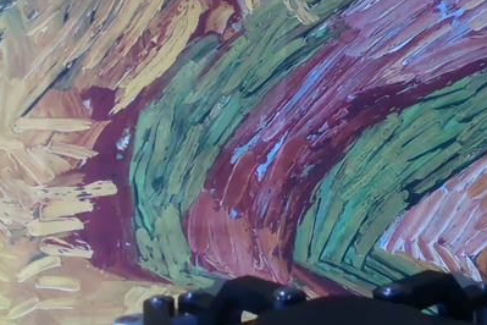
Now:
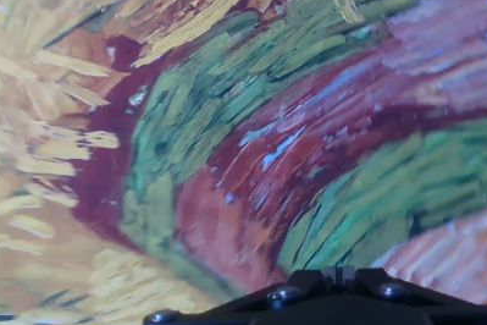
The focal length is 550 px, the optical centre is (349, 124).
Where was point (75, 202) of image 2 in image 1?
[91, 252]
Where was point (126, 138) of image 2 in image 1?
[123, 182]
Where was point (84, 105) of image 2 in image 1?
[75, 160]
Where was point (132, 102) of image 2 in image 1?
[119, 146]
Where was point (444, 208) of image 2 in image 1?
[434, 173]
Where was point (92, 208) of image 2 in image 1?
[109, 254]
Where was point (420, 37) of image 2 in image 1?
[375, 21]
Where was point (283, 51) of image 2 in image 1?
[250, 66]
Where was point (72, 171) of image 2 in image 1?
[81, 225]
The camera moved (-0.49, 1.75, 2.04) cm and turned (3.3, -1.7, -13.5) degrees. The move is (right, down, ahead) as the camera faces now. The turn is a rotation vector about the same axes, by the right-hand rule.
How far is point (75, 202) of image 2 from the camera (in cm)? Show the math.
Same point in image 1: (91, 252)
Lens distortion: small
Without the rotation = (91, 252) rotated by (-3.3, 1.7, 13.5) degrees = (81, 221)
Disparity in y = 221 - 202 = 19 px
Pixels from centre = 221 - 124 = 97 px
Depth = (focal length * move down - pixels from centre * move ahead) / disparity = (550 * 1.75 - 97 * 2.04) / 19 = (962.5 - 197.88) / 19 = 764.62 / 19 = 40.2 cm
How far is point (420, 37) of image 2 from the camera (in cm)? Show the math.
Same point in image 1: (375, 21)
Lens distortion: small
Without the rotation = (375, 21) rotated by (-3.3, 1.7, 13.5) degrees = (410, 64)
Disparity in y = 64 - 37 = 27 px
Pixels from centre = 64 - 124 = -60 px
Depth = (focal length * move down - pixels from centre * move ahead) / disparity = (550 * 1.75 - (-60) * 2.04) / 27 = (962.5 - (-122.4)) / 27 = 1084.9 / 27 = 40.2 cm
